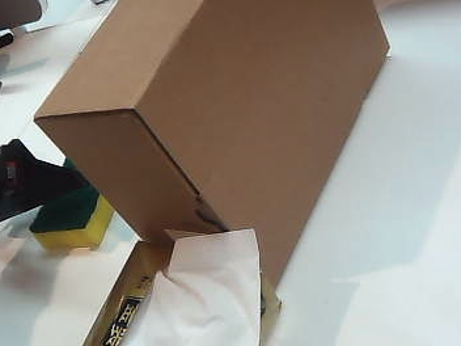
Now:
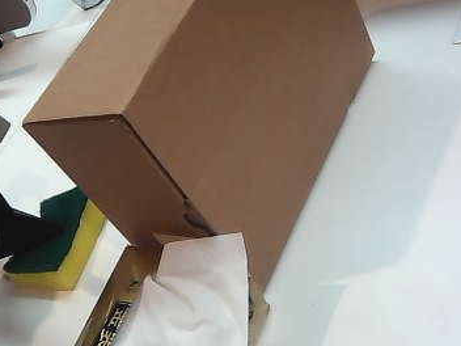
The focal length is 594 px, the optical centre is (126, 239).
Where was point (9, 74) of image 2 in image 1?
[20, 68]
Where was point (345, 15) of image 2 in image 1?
[359, 9]
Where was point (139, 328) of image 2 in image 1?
[150, 323]
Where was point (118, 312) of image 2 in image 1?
[129, 308]
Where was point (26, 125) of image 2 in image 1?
[37, 119]
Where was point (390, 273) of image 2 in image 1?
[404, 270]
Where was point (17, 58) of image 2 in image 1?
[28, 52]
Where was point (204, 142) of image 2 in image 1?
[217, 137]
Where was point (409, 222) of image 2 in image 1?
[423, 219]
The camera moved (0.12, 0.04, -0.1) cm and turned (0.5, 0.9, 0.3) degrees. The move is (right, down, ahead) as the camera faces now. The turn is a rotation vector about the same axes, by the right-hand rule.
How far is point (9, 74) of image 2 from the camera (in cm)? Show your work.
Same point in image 1: (20, 68)
Lens distortion: small
Corrected for the turn = (20, 68) rotated by (-0.5, -0.9, -0.3) degrees = (10, 74)
Parallax in x = 10 - 9 = 1 px, too small to triangulate
Depth by eye: about 90.5 cm
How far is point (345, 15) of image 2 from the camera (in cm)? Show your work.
Same point in image 1: (359, 9)
Lens distortion: small
Corrected for the turn = (359, 9) rotated by (-0.5, -0.9, -0.3) degrees = (346, 15)
Parallax in x = 346 - 345 = 1 px, too small to triangulate
Depth by eye: about 44.2 cm
